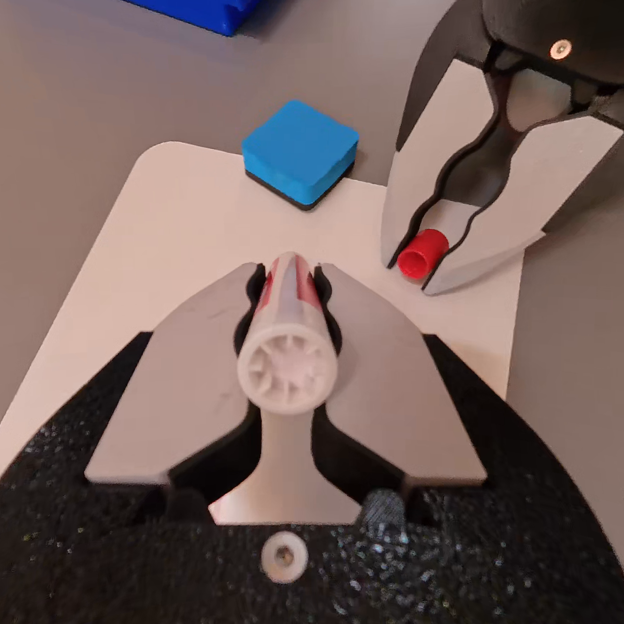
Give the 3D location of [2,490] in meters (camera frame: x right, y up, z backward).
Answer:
(-0.050, -0.028, -0.058)

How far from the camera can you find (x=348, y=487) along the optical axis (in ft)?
0.24

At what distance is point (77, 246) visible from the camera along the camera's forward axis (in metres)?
0.21

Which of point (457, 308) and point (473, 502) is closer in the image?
point (473, 502)

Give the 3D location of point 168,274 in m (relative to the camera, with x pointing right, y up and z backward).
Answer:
(-0.080, 0.021, -0.203)

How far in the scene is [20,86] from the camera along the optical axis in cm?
24.5

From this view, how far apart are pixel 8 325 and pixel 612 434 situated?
30.5cm

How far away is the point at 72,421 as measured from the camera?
6.9 centimetres

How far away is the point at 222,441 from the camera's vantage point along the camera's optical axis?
67 mm

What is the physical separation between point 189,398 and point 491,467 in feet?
0.18

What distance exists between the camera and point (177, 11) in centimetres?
25.6

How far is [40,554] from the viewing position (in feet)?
0.17

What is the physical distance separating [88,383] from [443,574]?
72mm

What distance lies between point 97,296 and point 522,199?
0.692ft

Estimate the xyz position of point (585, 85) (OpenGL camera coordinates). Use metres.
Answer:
(0.097, 0.082, -0.140)

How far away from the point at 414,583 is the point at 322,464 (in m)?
0.03

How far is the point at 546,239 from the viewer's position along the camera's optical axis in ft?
0.70

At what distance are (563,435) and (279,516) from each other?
13.5 cm

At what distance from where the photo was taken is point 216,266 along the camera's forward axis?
20.5cm

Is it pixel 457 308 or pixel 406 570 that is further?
pixel 457 308
